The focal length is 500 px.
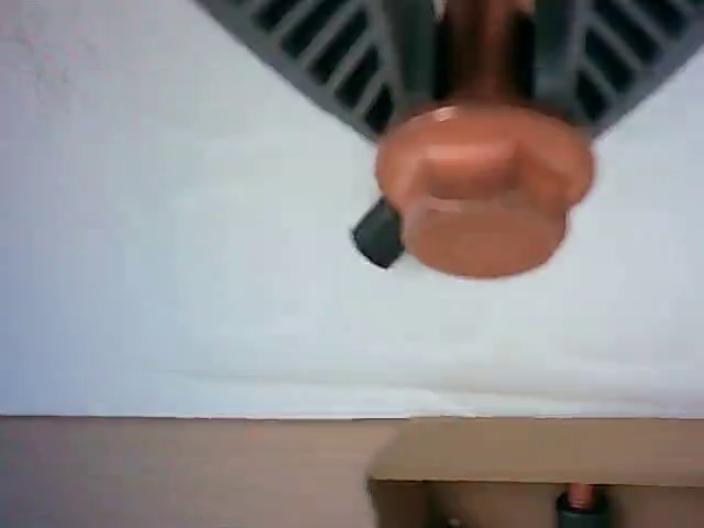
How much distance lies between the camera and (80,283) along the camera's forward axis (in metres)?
0.275

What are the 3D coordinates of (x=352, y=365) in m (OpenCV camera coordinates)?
(0.008, 0.066, 0.307)

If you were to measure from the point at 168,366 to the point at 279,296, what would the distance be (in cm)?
7.4

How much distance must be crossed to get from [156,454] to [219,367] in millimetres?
55

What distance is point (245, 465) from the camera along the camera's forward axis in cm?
28.2

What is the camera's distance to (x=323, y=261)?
30.6 cm

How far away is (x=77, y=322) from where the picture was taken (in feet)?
0.888

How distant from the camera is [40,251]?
0.890ft

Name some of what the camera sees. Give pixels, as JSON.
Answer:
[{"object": "sleeve", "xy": [376, 232]}, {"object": "copper bolt", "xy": [482, 191]}]

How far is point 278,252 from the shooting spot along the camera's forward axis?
307 mm

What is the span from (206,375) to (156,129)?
14.6 centimetres

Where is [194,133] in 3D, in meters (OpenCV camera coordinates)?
(-0.086, -0.073, 0.297)

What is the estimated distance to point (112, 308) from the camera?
0.278m

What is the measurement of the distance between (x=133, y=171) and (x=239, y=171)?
0.196 ft

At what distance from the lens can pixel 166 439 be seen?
0.895 ft
